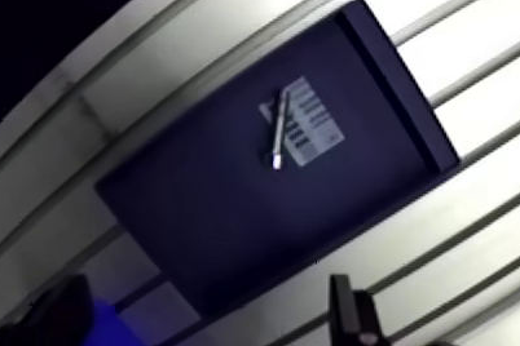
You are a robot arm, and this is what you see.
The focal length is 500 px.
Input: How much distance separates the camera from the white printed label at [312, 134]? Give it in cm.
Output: 32 cm
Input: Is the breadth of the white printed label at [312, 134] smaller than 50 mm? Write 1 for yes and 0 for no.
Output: 1
